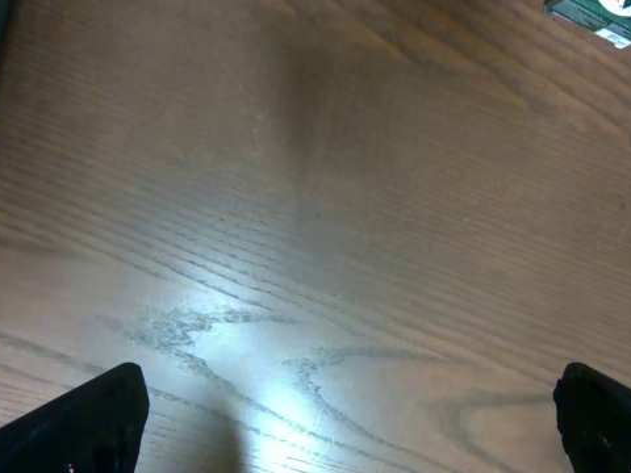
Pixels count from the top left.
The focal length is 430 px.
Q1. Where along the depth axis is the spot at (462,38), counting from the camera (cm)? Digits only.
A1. 26.7

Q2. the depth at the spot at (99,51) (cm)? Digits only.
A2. 25.9

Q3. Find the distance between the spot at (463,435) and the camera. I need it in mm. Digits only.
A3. 308

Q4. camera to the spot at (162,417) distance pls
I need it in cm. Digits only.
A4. 29.4

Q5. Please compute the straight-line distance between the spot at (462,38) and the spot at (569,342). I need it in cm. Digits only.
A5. 22.9

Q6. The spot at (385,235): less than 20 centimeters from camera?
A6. no

